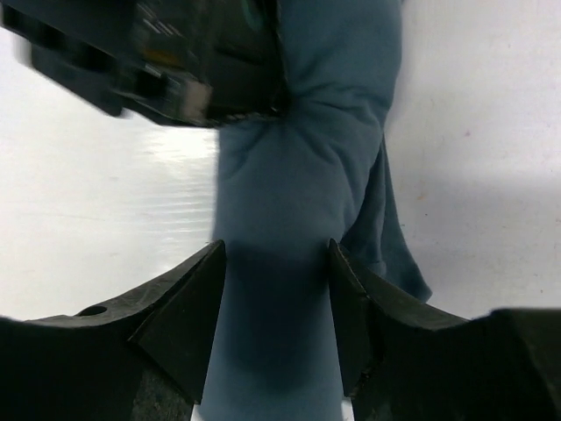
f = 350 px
How far am I from the t-shirt at (302, 176), measured at the fingertips? about 3.4 centimeters
